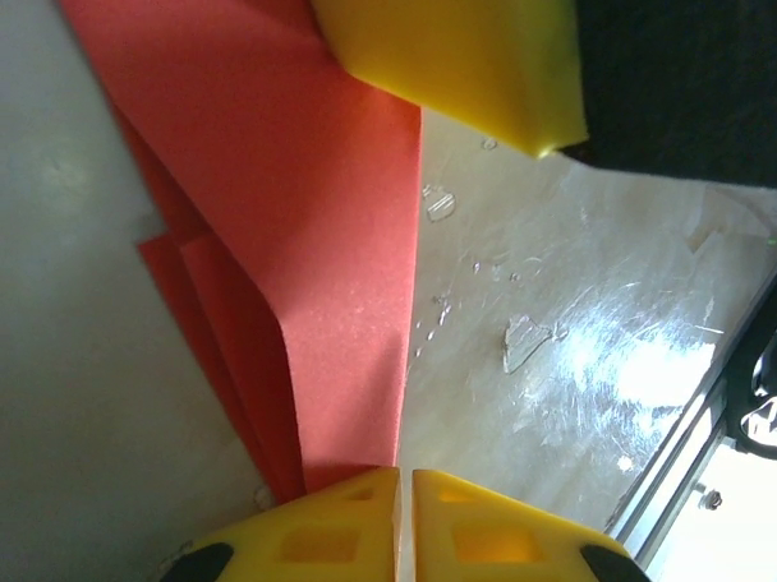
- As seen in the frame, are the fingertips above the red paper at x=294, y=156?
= no
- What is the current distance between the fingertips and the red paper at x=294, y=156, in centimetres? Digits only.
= 6.3
